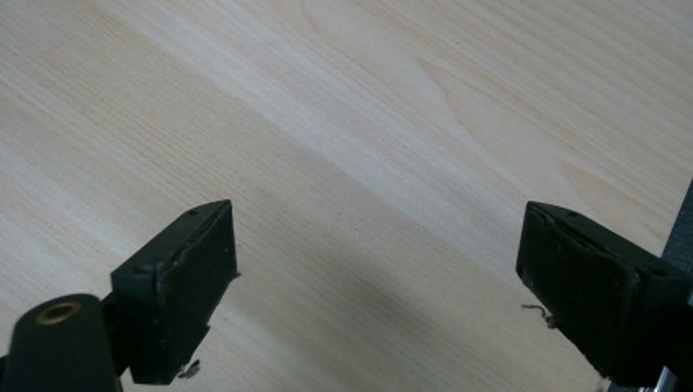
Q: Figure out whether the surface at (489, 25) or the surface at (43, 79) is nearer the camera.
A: the surface at (43, 79)
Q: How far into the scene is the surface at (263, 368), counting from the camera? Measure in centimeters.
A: 13.5 cm
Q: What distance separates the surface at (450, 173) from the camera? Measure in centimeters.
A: 16.2 cm
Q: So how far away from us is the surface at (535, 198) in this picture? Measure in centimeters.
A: 16.3 cm
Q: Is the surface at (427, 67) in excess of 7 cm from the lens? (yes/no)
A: yes
